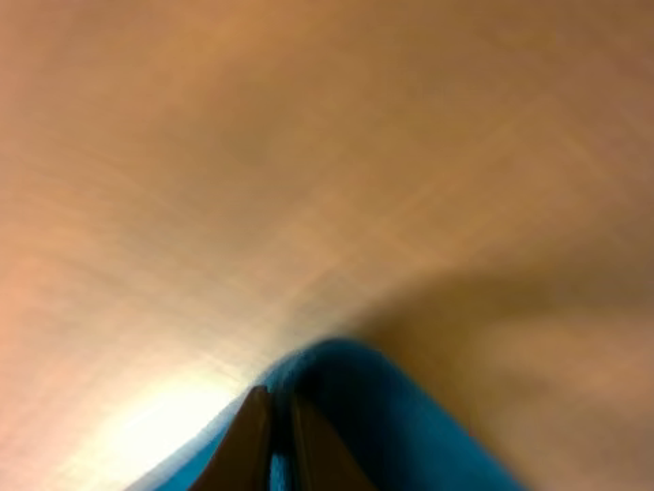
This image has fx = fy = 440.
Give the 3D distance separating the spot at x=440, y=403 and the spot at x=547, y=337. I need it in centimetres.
3.1 centimetres.
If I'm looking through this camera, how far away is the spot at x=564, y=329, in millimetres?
109 millimetres.
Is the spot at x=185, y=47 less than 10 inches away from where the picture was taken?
Yes.
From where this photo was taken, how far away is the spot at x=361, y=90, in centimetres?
13.4 centimetres.
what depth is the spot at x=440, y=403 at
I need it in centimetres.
11.9 centimetres.
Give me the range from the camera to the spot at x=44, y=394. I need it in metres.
0.186 metres.
